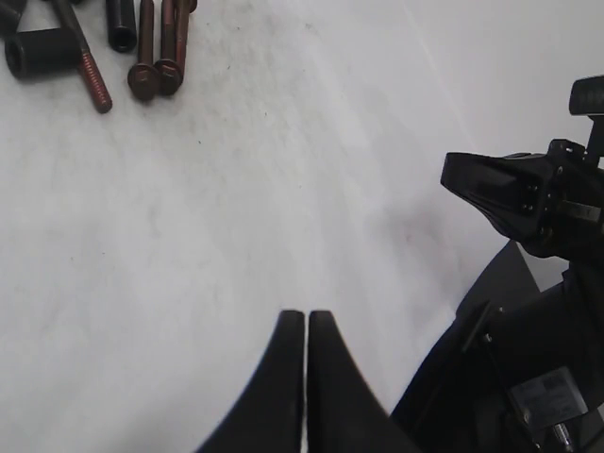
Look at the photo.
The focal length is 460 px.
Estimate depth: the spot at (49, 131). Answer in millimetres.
216 millimetres
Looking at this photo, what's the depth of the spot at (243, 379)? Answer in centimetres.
21.6 centimetres
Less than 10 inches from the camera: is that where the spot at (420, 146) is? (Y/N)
N
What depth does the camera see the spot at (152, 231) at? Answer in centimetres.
22.5 centimetres
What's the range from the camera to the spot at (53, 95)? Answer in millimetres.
227 millimetres
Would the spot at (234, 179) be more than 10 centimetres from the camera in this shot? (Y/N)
Y
